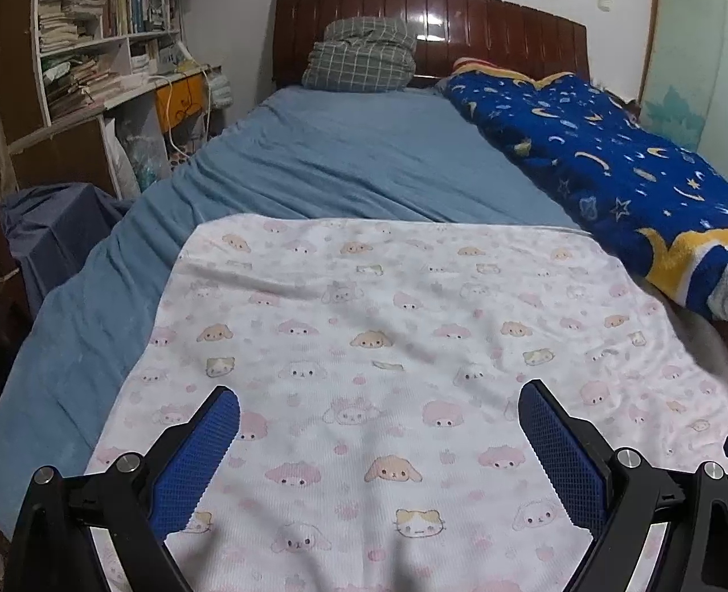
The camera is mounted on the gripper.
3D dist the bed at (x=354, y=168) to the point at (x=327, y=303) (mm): 392
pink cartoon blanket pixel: (x=405, y=339)
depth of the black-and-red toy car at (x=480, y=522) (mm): black-and-red toy car not visible
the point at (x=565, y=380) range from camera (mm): 281
